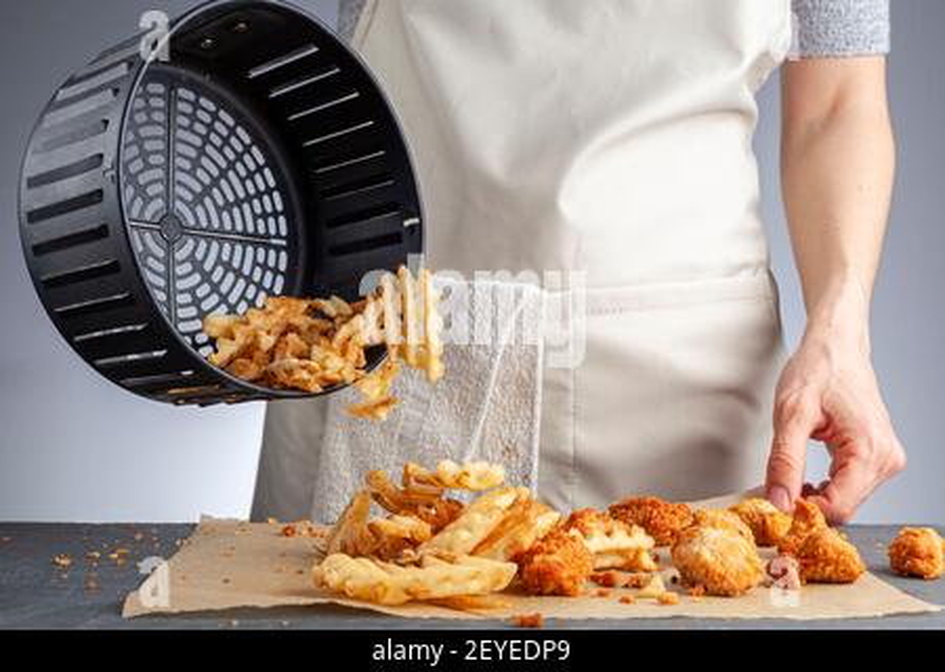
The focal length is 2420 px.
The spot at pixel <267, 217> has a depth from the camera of one hundred sixty-three centimetres.
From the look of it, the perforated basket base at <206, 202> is one hundred fifty-nine centimetres from the camera.
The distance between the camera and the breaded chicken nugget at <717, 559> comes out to one hundred forty-six centimetres.
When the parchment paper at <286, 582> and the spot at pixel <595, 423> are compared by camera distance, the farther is the spot at pixel <595, 423>.
